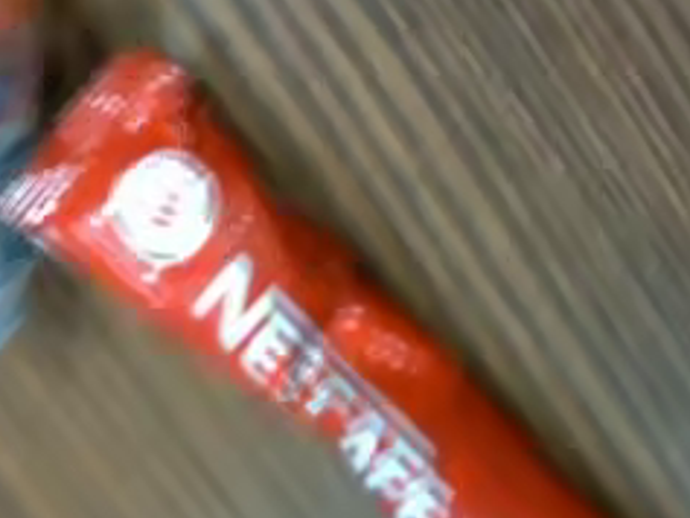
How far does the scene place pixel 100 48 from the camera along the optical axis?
14.0cm

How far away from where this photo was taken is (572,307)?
0.421 feet

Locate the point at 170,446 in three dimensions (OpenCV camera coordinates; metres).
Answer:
(-0.032, 0.034, 0.174)

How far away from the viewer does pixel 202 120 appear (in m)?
0.131

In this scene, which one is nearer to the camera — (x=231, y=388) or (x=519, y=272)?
(x=519, y=272)

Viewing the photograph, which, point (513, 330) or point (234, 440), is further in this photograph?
point (234, 440)

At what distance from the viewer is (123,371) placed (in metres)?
0.170

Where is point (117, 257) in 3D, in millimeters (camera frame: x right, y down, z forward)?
(-32, 0, 131)

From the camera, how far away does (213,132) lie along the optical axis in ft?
0.432

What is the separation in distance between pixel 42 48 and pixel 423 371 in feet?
0.244

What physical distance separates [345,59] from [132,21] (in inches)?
1.32

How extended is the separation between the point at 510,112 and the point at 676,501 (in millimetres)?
61

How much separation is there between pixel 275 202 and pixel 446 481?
4.7 cm

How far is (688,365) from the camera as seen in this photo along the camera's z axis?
12.6 cm

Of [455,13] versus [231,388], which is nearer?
[455,13]

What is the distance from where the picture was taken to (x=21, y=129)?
0.143 m

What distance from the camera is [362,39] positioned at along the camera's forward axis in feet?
0.402

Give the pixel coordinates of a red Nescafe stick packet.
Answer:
[353,435]
